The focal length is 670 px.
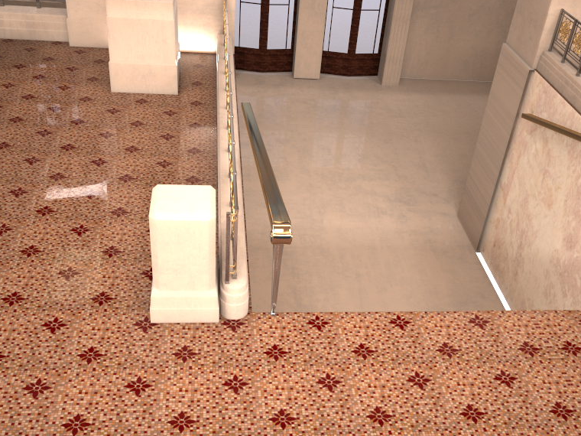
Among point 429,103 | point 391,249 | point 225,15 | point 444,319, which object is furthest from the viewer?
point 429,103

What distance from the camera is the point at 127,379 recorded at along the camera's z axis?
394 centimetres

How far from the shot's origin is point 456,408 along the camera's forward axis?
12.9 feet

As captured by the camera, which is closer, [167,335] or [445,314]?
[167,335]

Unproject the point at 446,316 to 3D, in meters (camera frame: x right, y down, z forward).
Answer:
(1.09, 0.69, 4.64)

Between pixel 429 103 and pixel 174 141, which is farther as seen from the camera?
pixel 429 103

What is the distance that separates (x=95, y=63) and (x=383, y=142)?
23.1 feet

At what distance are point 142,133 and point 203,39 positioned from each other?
7.74ft

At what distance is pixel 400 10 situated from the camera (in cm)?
1539

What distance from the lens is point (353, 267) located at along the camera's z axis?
10.1 metres

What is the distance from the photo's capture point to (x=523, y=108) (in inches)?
368

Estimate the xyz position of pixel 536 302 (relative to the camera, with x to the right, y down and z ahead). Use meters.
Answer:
(3.25, 1.11, 8.75)

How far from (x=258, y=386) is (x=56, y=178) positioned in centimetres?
289

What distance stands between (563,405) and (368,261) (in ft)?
20.5

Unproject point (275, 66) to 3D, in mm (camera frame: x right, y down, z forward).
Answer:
(-344, -3561, 16284)

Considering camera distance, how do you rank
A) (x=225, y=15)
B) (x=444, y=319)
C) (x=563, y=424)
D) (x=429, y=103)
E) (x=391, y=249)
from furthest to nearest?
1. (x=429, y=103)
2. (x=391, y=249)
3. (x=225, y=15)
4. (x=444, y=319)
5. (x=563, y=424)

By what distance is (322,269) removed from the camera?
9.97 metres

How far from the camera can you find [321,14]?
50.5ft

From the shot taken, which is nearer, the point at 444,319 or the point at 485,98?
the point at 444,319

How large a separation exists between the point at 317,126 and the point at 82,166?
8.57 m

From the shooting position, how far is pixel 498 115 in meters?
9.97

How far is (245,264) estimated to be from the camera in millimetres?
4561

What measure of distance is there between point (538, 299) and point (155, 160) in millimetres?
5359
